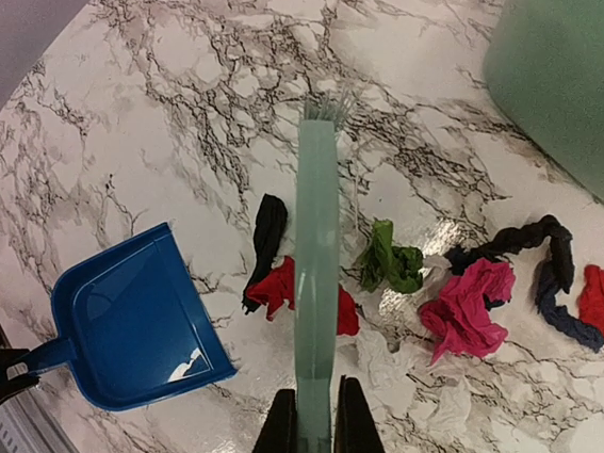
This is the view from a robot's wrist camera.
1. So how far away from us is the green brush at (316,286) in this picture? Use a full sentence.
The estimated depth of the green brush at (316,286) from the camera is 78 mm.
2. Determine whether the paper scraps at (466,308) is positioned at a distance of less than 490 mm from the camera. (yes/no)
Yes
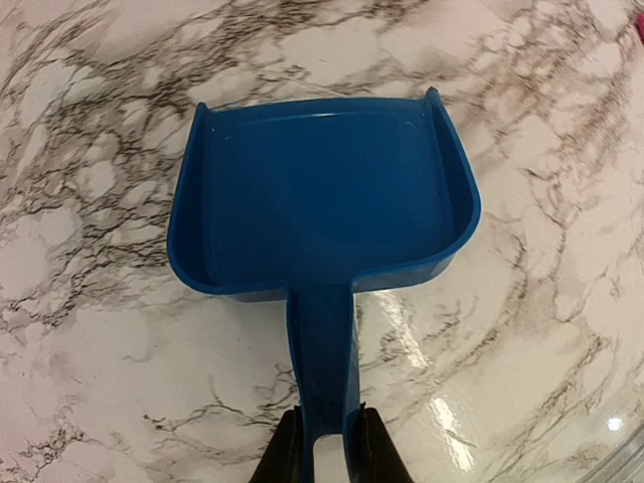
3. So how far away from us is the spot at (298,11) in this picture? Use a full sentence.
The estimated depth of the spot at (298,11) from the camera is 171 mm.
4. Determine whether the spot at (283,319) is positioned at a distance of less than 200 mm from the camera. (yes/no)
Yes
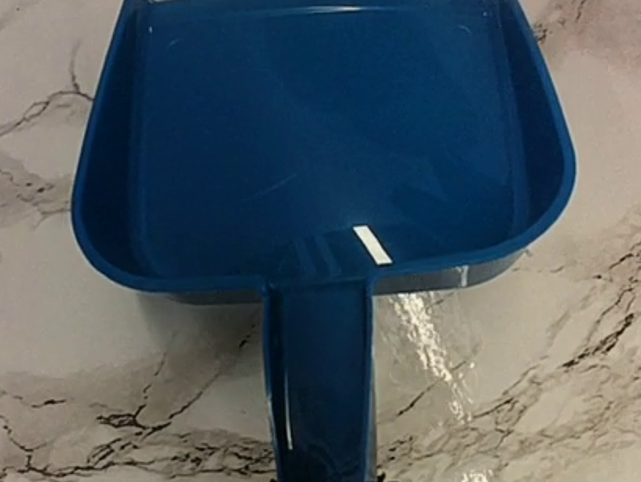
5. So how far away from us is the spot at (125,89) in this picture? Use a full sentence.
The estimated depth of the spot at (125,89) from the camera is 144 mm.
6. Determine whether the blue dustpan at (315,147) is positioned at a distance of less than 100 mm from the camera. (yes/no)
No
